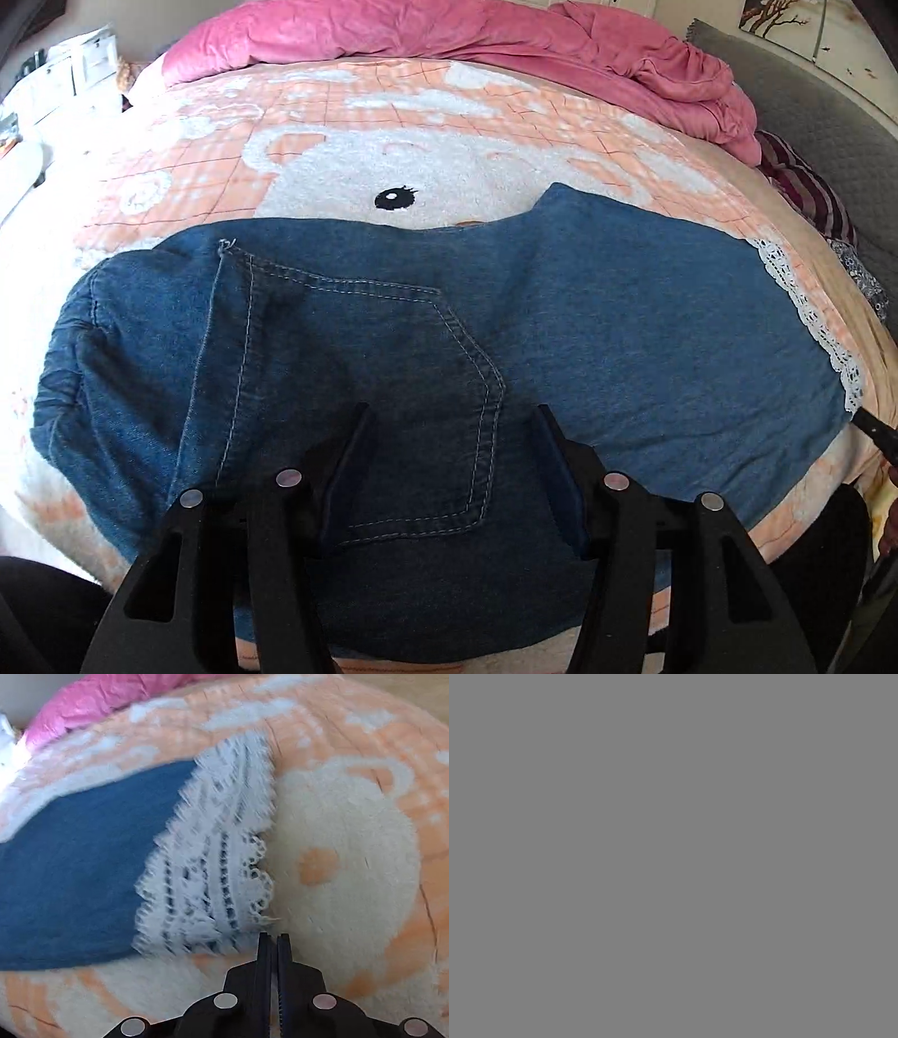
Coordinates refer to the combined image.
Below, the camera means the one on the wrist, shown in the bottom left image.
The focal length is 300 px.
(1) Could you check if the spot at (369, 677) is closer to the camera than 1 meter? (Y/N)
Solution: Y.
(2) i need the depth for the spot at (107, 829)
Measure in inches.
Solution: 9.4
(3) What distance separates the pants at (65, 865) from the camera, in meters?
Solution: 0.229
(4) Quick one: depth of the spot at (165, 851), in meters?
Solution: 0.170
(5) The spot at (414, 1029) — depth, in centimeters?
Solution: 5.4
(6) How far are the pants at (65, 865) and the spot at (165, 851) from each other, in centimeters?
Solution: 12.0
